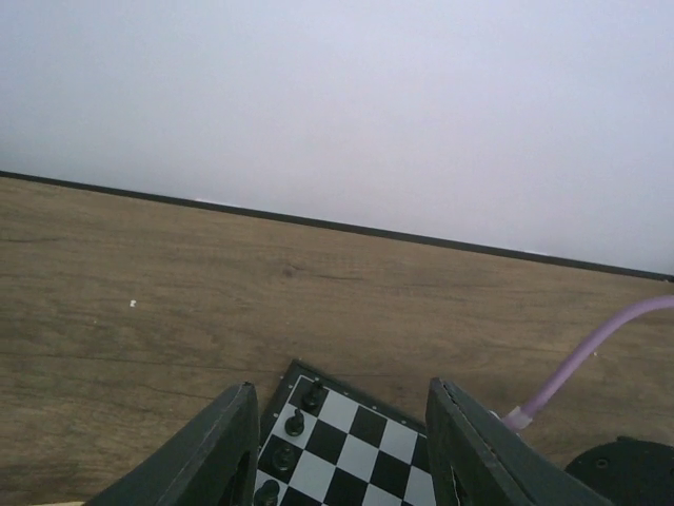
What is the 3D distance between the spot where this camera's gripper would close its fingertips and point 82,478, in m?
0.33

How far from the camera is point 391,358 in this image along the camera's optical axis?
1.549ft

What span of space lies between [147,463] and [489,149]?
577mm

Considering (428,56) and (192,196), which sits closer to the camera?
(428,56)

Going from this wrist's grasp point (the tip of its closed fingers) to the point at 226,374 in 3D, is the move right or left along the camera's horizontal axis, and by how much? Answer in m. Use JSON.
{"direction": "left", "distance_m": 0.114}

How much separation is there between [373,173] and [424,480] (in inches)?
14.92

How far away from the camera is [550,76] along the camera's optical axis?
0.49m

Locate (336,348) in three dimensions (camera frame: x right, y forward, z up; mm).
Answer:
(-5, 462, -103)

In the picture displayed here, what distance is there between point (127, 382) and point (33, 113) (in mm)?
347

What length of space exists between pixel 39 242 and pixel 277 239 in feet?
0.89

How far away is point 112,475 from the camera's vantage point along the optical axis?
32.6 cm

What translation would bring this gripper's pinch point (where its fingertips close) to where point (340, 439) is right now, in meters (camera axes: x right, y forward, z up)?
(-0.001, 0.282, -0.132)

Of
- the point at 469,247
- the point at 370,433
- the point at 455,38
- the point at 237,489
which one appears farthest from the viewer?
the point at 469,247

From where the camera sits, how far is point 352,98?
0.49 metres

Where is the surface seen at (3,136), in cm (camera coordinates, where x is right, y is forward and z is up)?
(-41.5, 50.2, 14.7)

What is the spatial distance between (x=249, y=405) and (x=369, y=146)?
0.49m

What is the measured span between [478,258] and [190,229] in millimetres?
423

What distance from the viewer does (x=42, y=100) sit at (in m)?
0.47

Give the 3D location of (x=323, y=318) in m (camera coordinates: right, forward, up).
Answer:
(-0.020, 0.485, -0.073)

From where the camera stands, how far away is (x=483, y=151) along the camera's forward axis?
1.840ft

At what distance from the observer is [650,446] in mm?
169

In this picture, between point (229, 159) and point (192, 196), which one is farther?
point (192, 196)

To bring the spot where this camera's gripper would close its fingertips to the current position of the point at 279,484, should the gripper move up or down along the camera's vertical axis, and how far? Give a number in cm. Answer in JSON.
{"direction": "down", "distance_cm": 15.3}

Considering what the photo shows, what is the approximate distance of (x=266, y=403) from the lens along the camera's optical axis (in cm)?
39.9

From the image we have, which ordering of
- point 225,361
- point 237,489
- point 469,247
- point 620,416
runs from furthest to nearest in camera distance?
point 469,247, point 620,416, point 225,361, point 237,489

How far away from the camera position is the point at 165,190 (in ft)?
1.88
